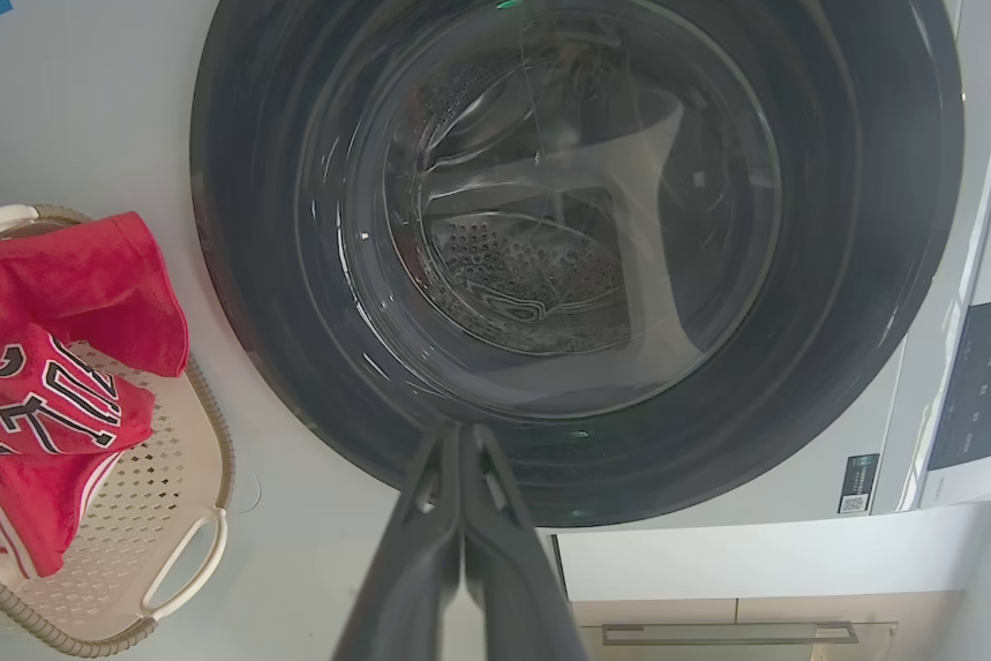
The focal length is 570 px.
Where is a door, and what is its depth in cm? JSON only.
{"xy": [264, 283], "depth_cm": 37.2}
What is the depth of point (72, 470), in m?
0.336
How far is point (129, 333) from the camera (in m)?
0.356
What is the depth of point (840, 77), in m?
0.275
